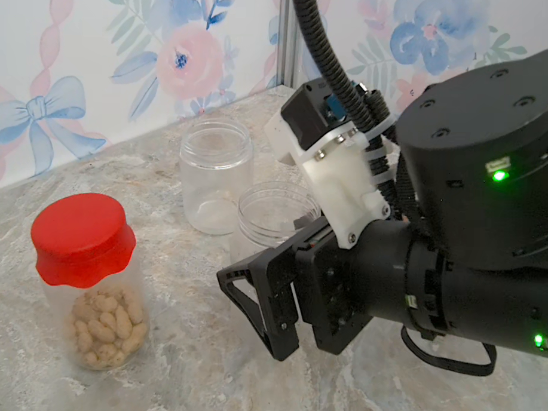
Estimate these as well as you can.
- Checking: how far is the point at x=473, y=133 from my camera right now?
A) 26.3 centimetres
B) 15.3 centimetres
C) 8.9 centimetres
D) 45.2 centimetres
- B)
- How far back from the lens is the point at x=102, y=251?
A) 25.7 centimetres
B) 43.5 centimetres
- A)
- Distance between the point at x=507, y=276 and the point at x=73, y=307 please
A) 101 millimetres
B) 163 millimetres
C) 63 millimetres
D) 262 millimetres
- D)
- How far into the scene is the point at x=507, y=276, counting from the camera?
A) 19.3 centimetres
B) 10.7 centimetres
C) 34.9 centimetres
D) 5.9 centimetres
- A)
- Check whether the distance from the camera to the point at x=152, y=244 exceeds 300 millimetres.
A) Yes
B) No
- A)
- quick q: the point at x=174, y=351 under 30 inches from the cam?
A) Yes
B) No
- A)
